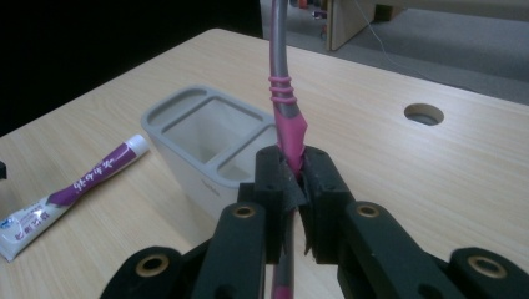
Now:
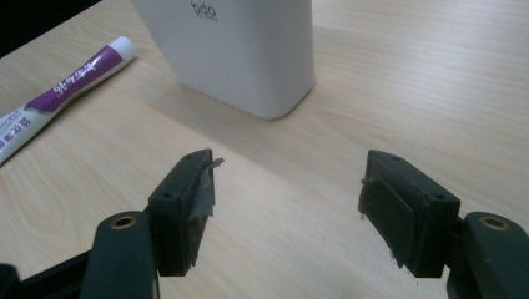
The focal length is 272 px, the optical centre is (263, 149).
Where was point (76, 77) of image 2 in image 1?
[95, 175]
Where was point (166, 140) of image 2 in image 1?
hidden
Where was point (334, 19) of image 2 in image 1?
[323, 143]
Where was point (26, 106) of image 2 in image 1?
[48, 200]
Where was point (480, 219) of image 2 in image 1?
on the gripper
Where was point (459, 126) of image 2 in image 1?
hidden
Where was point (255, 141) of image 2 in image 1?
hidden
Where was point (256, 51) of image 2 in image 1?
hidden
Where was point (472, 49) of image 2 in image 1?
[429, 201]
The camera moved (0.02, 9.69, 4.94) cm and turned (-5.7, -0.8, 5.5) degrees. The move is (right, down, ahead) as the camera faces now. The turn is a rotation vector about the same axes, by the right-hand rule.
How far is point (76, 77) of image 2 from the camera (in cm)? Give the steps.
In image 1: (95, 175)
Lens distortion: small
Without the rotation = (95, 175) rotated by (5.7, 0.8, -5.5) degrees = (103, 163)
Disparity in y = 163 - 77 = 86 px
Pixels from centre = 163 - 149 = 14 px
Depth = (focal length * move down - pixels from centre * move ahead) / disparity = (272 * 9.69 - 14 * 4.94) / 86 = (2635.68 - 69.16) / 86 = 2566.52 / 86 = 29.8 cm
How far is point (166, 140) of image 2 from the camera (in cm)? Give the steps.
In image 1: hidden, so can't triangulate
Depth: about 24.0 cm
